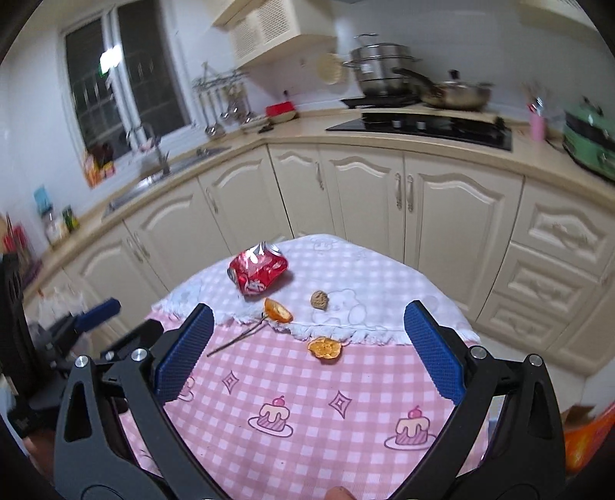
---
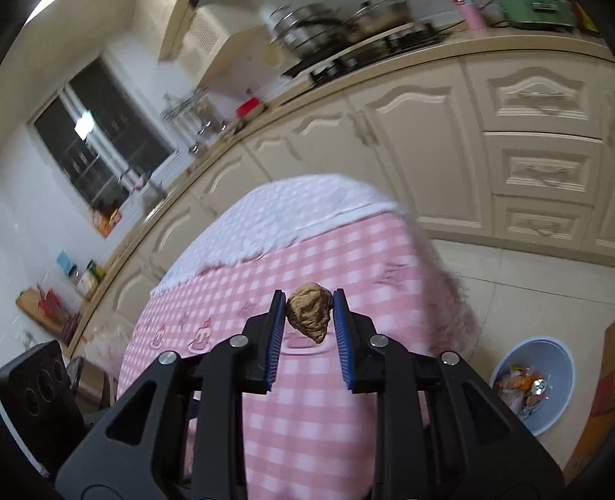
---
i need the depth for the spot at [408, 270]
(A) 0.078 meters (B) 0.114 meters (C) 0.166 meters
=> (C) 0.166 meters
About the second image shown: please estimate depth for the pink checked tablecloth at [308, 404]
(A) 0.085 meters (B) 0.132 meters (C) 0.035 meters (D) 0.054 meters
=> (B) 0.132 meters
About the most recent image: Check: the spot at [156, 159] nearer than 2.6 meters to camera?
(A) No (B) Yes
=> (B) Yes
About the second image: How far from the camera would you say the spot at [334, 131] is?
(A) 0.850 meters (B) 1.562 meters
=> (A) 0.850 meters
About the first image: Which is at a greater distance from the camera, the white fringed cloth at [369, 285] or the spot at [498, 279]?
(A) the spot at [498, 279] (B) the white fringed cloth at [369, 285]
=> (A) the spot at [498, 279]
